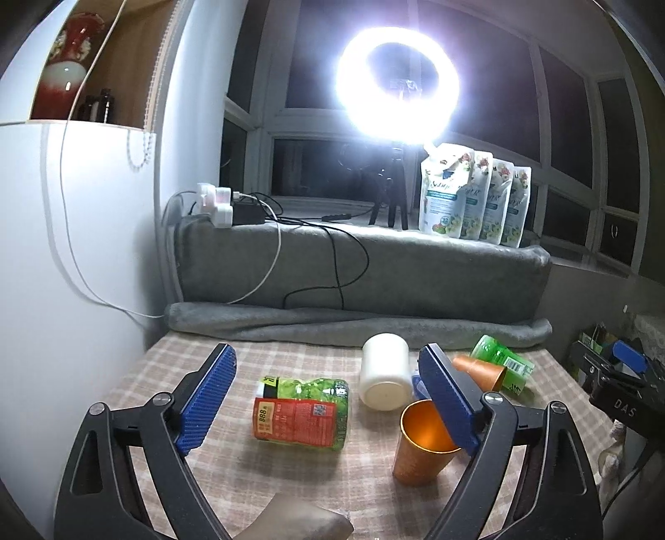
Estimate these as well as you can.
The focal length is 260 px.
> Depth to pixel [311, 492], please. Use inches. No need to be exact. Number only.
7
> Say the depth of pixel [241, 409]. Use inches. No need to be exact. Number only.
11
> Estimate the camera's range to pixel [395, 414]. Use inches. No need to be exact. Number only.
12
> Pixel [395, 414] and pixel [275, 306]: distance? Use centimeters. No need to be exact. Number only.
29
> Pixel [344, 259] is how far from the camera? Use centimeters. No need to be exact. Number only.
44
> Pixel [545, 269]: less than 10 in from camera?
no
